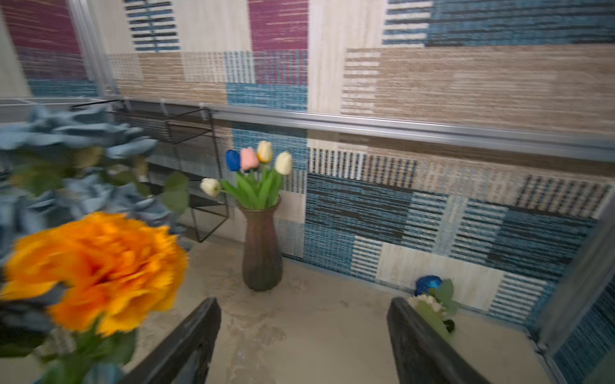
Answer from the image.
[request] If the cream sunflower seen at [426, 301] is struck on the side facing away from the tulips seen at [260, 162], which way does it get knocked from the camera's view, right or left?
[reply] left
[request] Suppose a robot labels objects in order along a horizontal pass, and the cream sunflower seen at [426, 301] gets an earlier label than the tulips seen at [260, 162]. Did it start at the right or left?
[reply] right
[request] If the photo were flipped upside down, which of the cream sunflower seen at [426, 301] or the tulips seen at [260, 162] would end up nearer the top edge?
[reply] the cream sunflower
